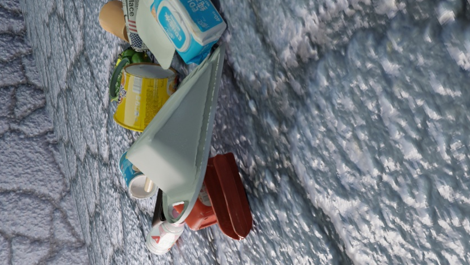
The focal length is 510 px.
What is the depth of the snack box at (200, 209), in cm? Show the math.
Edge pixels: (203, 184), (194, 230)
Actual size across the view: about 8.5 cm
Size in the image = sqrt((203 - 194)^2 + (230 - 184)^2) = 47 px
Distance from the camera = focal length * actual size / size in the image = 510 * 8.5 / 47 = 92.2 cm
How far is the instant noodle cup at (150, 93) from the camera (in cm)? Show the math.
Edge pixels: (153, 63), (138, 131)
Actual size across the view: about 14.3 cm
Size in the image = sqrt((153 - 138)^2 + (131 - 63)^2) = 70 px
Distance from the camera = focal length * actual size / size in the image = 510 * 14.3 / 70 = 104.2 cm
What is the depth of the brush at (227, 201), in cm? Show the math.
Edge pixels: (215, 155), (242, 239)
Actual size across the view: about 14.6 cm
Size in the image = sqrt((242 - 215)^2 + (239 - 155)^2) = 88 px
Distance from the camera = focal length * actual size / size in the image = 510 * 14.6 / 88 = 84.6 cm
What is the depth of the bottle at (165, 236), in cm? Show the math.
Edge pixels: (183, 222), (160, 255)
Actual size across the view: about 9.6 cm
Size in the image = sqrt((183 - 160)^2 + (255 - 222)^2) = 40 px
Distance from the camera = focal length * actual size / size in the image = 510 * 9.6 / 40 = 122.4 cm
